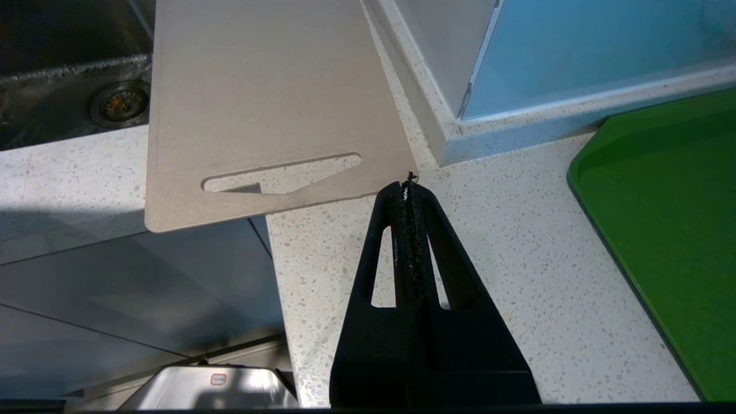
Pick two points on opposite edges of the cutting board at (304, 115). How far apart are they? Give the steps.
Physical size ≈ 25.7 cm
Edge pixels: (150, 115), (398, 115)
Size in the image = 398 - 150 = 248 px
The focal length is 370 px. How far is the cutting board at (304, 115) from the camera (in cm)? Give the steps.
Distance = focal length · physical size / size in the image = 370 · 25.7 / 248 = 38.3 cm
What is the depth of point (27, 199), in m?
0.338
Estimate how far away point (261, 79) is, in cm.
40.7
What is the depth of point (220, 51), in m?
0.425
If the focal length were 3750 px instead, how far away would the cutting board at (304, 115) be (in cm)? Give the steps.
Distance = focal length · physical size / size in the image = 3750 · 25.7 / 248 = 388.6 cm
